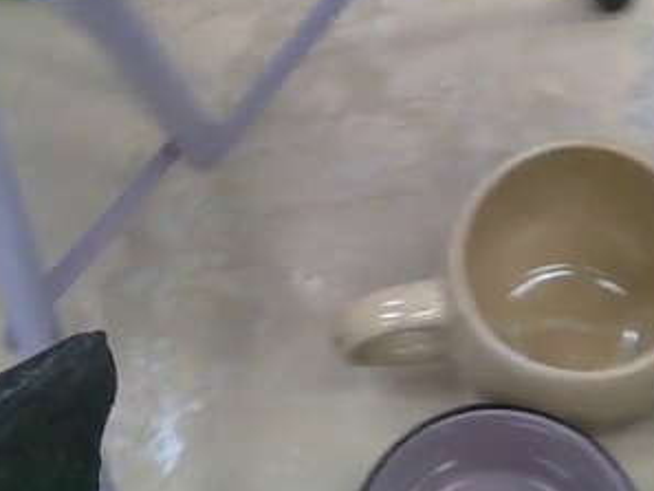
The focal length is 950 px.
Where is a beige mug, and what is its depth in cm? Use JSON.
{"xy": [582, 274], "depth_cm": 36.1}
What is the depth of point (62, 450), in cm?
12.5
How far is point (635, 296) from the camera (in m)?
0.353
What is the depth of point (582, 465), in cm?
28.5
